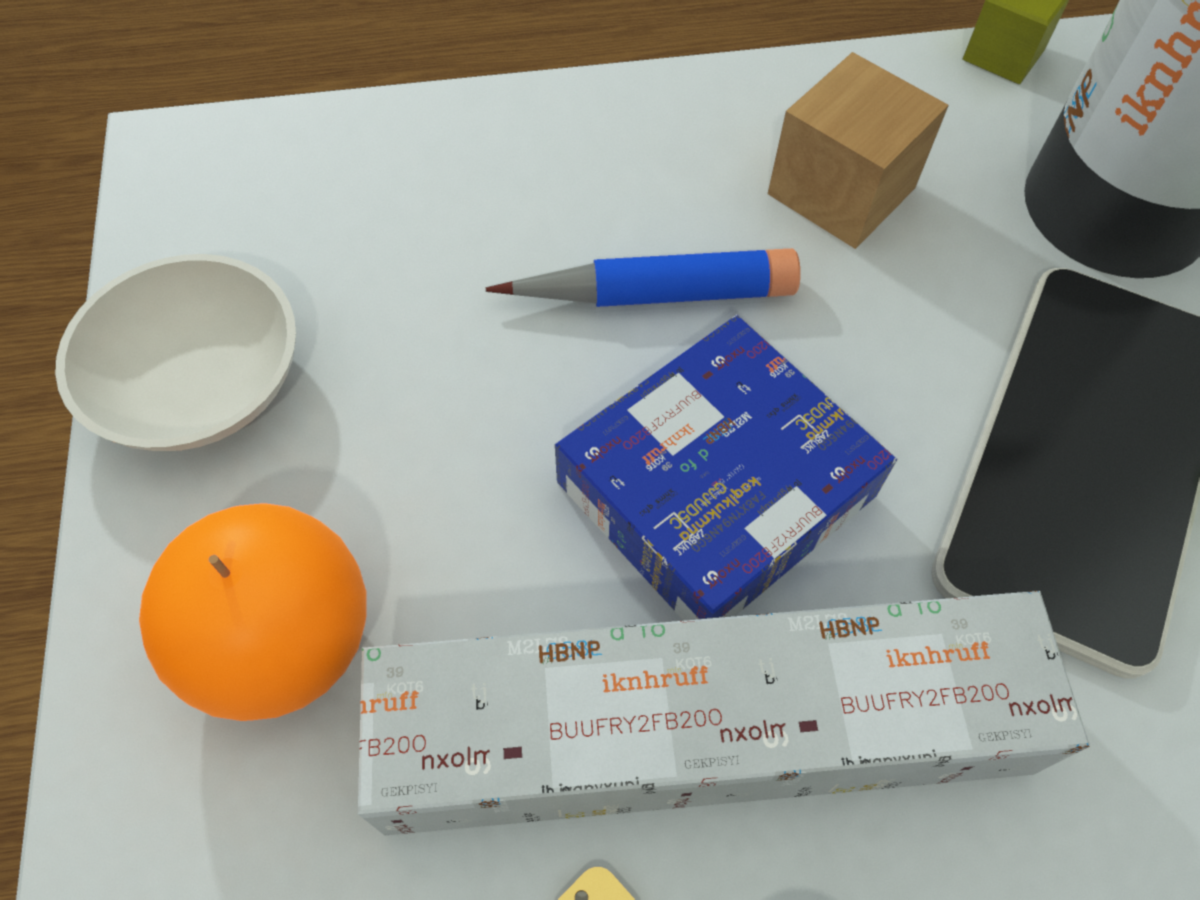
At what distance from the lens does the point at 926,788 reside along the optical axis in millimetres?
300

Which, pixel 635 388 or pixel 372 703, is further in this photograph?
pixel 635 388

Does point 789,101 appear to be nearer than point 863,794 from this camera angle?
No

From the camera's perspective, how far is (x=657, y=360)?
375 millimetres

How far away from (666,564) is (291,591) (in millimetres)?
110

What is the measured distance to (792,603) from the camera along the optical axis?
0.328 metres

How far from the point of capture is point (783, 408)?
33.1cm

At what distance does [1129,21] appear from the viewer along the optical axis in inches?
13.18

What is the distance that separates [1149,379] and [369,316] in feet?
0.957

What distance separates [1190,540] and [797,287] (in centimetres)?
16.2

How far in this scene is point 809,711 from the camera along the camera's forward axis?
0.271 meters

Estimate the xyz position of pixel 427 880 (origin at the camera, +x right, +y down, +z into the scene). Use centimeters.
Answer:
(-5.0, 12.4, 28.6)

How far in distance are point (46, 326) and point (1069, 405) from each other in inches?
52.95

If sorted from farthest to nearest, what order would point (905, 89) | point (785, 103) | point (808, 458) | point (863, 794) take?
point (785, 103) → point (905, 89) → point (808, 458) → point (863, 794)

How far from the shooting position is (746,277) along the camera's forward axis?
0.375m

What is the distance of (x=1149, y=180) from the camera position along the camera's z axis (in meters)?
0.356

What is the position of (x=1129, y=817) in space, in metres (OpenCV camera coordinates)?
(0.158, 0.110, 0.297)
